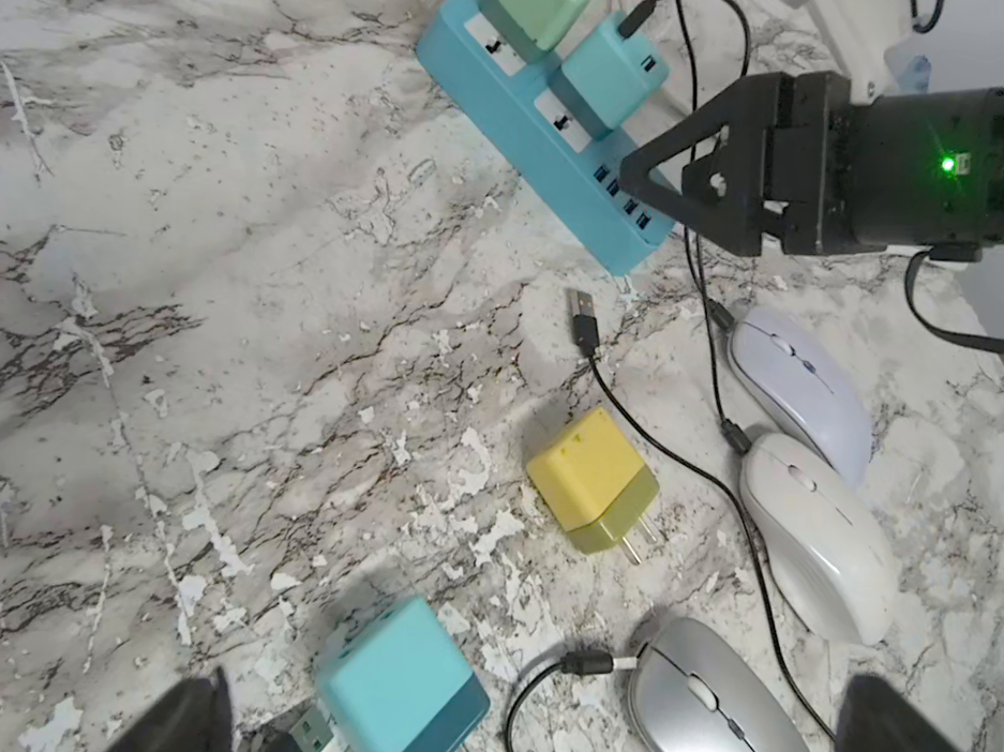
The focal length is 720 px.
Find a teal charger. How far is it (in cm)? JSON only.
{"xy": [399, 688], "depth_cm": 23.4}
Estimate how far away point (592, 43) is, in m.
0.339
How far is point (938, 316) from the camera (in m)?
0.549
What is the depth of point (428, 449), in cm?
29.9
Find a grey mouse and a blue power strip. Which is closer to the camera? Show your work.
Grey mouse: at (714, 723), depth ≈ 29.3 cm
Blue power strip: at (506, 89), depth ≈ 36.0 cm
Compare the depths: 29.3 < 36.0
Closer: grey mouse
